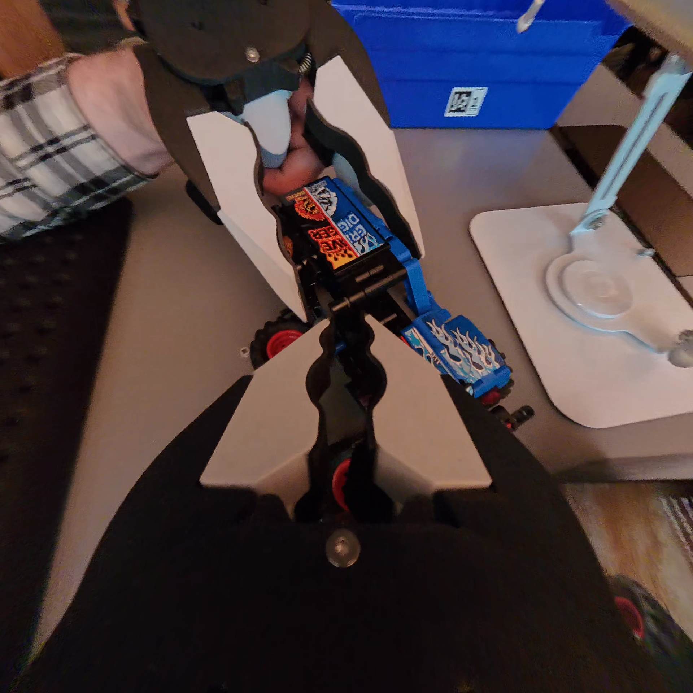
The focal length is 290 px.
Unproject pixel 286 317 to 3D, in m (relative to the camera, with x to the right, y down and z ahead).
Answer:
(-0.045, -0.022, 0.221)

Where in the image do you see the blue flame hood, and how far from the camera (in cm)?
[457, 348], 14.5 cm

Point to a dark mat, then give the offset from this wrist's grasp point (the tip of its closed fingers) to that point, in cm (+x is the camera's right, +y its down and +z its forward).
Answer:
(56, 300), offset (-22.0, -2.0, 6.8)

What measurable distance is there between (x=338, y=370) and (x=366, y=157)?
141 millimetres

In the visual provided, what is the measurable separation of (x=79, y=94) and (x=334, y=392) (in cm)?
26.2

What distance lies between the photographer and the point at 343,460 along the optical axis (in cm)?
17.3

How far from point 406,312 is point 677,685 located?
18.6 centimetres

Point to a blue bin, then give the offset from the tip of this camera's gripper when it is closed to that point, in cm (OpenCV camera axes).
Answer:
(469, 56), offset (12.8, -28.9, 15.2)

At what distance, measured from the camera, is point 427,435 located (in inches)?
2.93

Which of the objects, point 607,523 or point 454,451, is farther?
point 607,523

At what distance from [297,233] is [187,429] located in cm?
11.9

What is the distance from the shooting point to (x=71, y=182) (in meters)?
0.222

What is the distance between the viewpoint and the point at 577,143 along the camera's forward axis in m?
0.375

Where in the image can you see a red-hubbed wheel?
(277,343)

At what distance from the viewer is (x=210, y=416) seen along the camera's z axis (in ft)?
0.259

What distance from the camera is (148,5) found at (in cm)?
11.8

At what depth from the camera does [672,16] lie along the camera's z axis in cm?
15.1

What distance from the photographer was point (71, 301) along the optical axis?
222 mm

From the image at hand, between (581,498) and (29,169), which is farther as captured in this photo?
(29,169)

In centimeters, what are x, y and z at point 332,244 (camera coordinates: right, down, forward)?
(-0.7, -5.2, 14.9)

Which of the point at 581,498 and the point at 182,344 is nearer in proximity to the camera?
the point at 581,498
